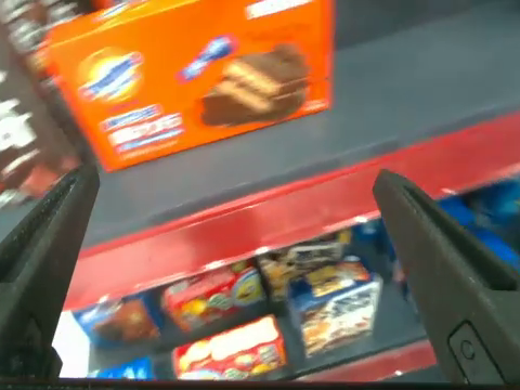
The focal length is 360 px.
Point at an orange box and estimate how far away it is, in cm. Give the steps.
Pixel: (184, 72)
Opposite edges: (68, 101), (332, 25)
Size in the image = √((332 − 68)² + (101 − 25)²) = 275 px
Physical size ≈ 17.7 cm
Depth = focal length × physical size ÷ size in the image = 360 × 17.7 ÷ 275 = 23.2 cm
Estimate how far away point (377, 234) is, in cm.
61.4
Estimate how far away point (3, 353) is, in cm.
6.5
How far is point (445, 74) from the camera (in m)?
0.270
